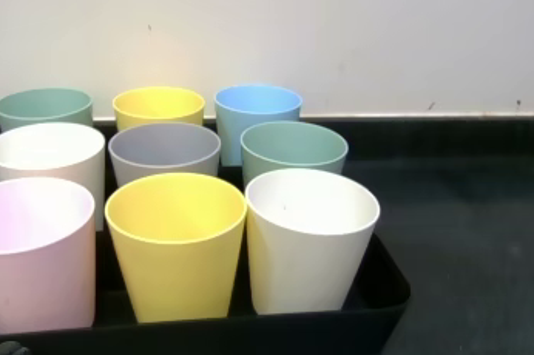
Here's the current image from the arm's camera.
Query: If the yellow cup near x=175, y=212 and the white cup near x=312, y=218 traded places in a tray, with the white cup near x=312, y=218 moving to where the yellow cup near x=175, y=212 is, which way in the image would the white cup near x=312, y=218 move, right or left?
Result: Left
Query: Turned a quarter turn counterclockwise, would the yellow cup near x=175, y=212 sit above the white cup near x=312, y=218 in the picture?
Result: No
